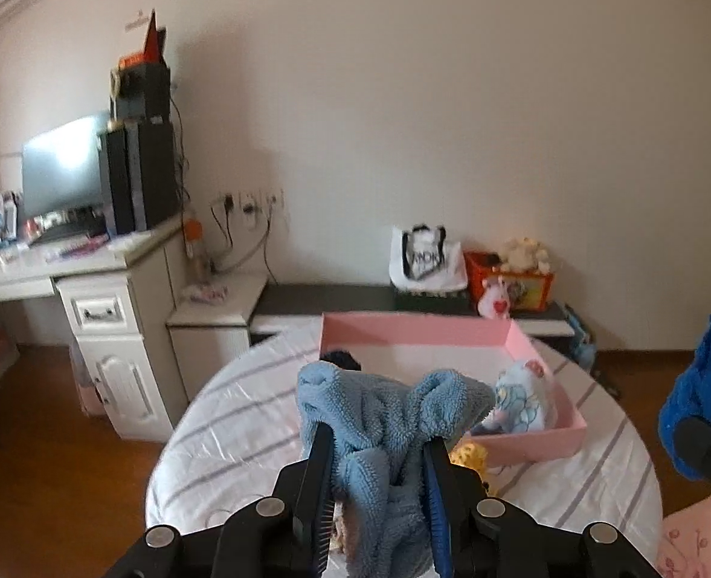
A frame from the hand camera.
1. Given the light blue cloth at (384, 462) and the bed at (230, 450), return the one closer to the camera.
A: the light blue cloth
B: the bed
A
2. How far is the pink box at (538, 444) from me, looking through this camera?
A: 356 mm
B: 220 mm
A
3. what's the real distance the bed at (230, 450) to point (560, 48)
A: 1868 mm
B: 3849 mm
A
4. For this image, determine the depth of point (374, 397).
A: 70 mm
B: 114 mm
B
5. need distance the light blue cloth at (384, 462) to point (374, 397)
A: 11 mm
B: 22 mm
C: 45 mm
B
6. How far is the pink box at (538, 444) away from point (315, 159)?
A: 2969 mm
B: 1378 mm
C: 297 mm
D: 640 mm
B
